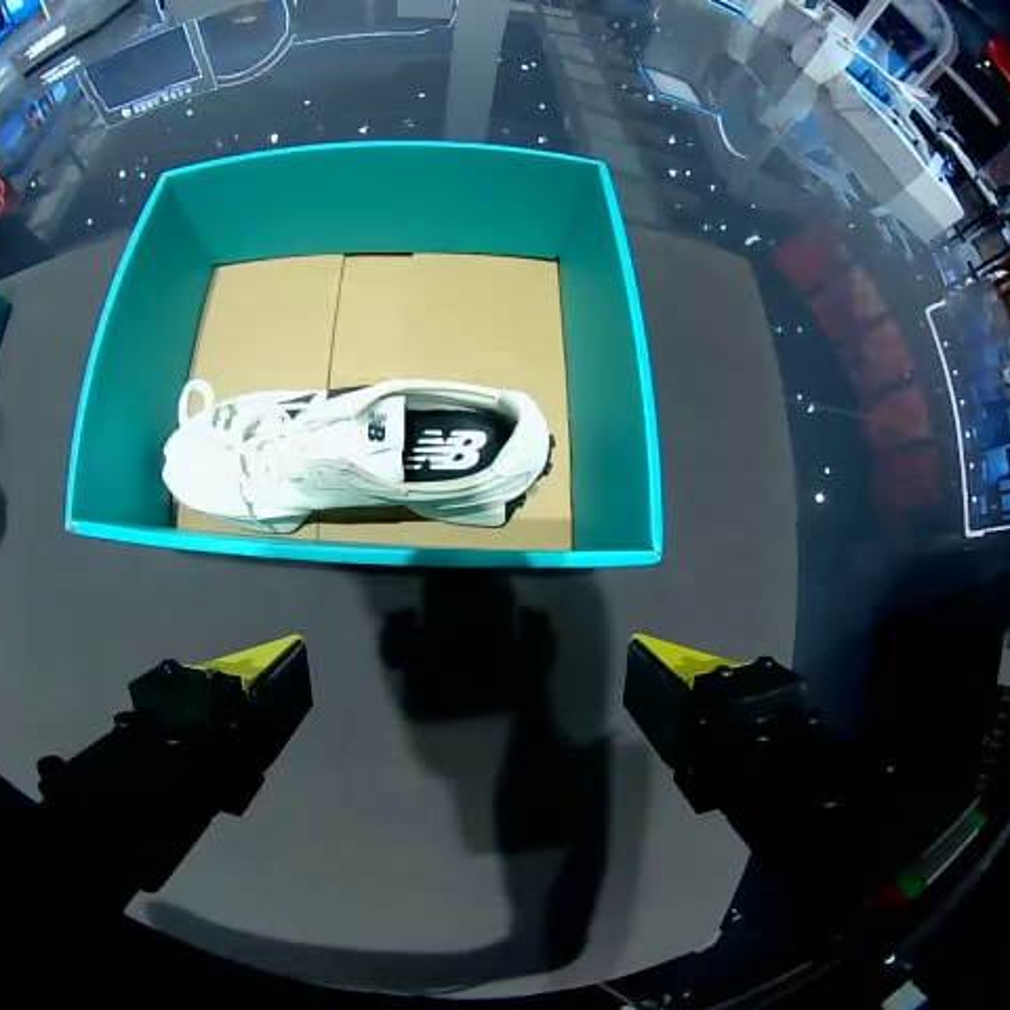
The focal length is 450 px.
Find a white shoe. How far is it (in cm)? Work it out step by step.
Location: (352, 451)
Edges: (356, 388), (358, 508)
Span in pixels = √((358 - 356)² + (508 - 388)²) = 120 px
Actual span ≈ 7.4 cm
Distance = focal length · actual span / span in pixels = 450 · 7.4 / 120 = 27.8 cm
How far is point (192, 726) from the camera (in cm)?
6.0
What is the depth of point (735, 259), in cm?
44.8
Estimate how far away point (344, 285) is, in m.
0.380
